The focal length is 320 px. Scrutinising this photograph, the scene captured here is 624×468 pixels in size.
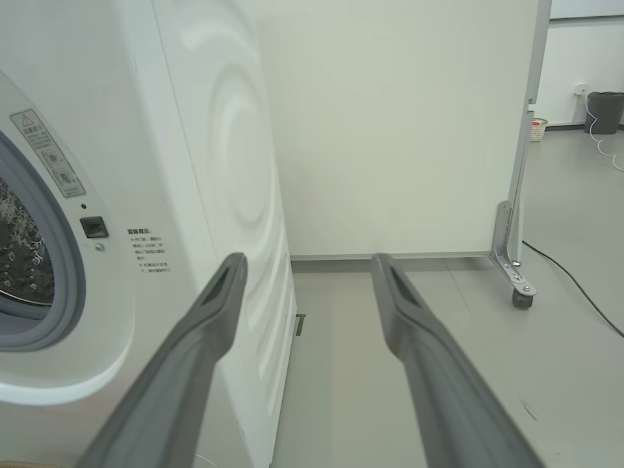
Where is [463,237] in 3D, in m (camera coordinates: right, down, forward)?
(0.432, 0.011, 0.930)

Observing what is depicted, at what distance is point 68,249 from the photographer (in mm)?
294

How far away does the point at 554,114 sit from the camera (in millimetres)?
2959

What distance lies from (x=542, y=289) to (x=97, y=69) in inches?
41.16

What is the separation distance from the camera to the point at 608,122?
2698mm

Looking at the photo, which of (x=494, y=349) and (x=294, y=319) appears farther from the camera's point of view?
(x=294, y=319)

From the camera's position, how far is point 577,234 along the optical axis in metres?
1.13

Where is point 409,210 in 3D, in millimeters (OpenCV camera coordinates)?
(272, -66, 909)

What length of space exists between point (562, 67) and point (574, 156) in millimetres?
1226

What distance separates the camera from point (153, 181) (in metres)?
0.25

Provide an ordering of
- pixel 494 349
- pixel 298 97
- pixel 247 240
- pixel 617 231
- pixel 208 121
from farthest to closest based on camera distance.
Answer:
pixel 617 231
pixel 298 97
pixel 494 349
pixel 247 240
pixel 208 121

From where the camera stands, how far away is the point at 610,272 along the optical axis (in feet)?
2.99

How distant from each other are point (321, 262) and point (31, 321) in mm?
837

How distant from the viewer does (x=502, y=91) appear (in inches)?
30.46

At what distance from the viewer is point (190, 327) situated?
0.08 metres

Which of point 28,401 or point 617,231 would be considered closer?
point 28,401

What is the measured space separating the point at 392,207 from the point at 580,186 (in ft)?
4.19

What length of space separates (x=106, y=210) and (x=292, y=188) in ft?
2.15

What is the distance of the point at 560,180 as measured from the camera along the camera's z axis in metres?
1.69

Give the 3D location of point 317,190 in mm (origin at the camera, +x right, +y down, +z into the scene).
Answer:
(14, -123, 906)

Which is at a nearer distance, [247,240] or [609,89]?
[247,240]

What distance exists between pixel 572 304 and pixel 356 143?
0.68m

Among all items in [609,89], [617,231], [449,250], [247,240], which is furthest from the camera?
[609,89]
